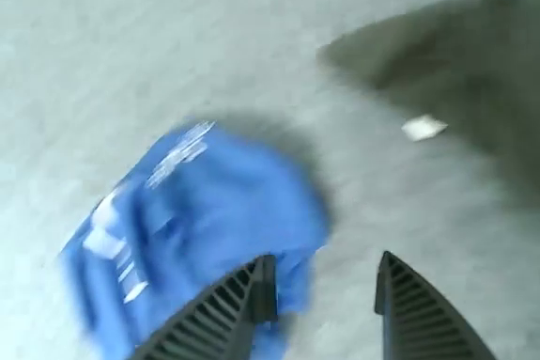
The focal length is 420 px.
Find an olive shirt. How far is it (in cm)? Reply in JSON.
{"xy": [498, 73], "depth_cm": 26.0}
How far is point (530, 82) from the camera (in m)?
0.26
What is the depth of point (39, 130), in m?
0.33
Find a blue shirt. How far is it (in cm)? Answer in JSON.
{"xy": [189, 224], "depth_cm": 24.9}
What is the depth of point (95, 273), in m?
0.28
